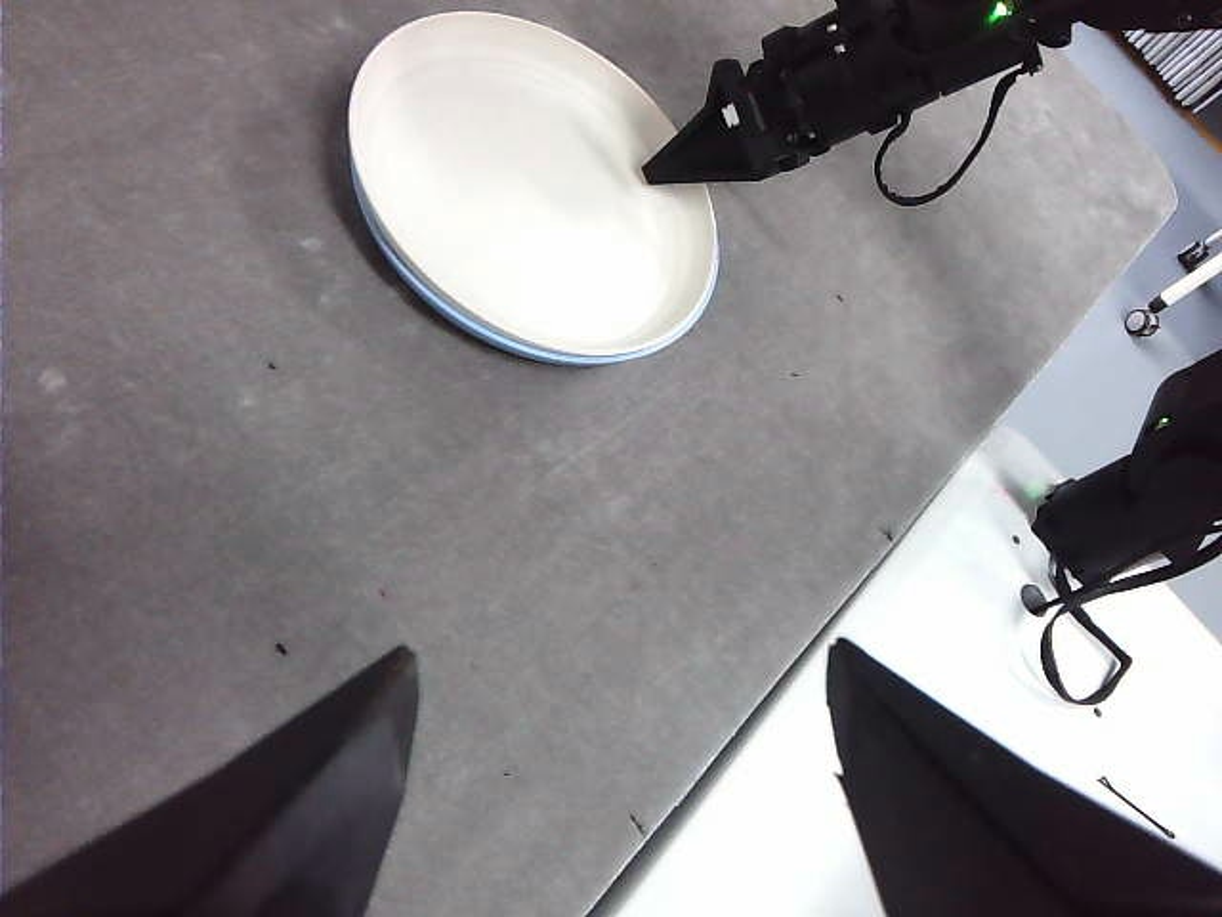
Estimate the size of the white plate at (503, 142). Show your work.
Physical size ≈ 21.3 cm
Opposite edges: (381, 42), (677, 337)
Apparent size = √((677 - 381)² + (337 - 42)²) = 418 px
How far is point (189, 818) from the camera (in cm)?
7.9
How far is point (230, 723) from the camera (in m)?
0.314
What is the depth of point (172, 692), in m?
0.310
